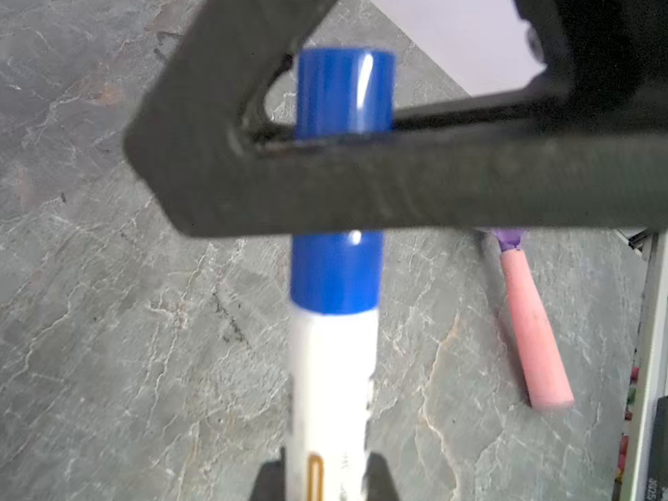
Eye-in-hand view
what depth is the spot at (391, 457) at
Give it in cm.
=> Depth: 26 centimeters.
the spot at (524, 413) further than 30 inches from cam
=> no
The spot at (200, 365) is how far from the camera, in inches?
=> Estimated at 9 inches.
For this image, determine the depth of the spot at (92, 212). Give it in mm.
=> It's about 243 millimeters away.
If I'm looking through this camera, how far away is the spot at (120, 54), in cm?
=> Close to 30 centimeters.
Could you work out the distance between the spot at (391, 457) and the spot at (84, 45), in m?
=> They're about 0.30 meters apart.
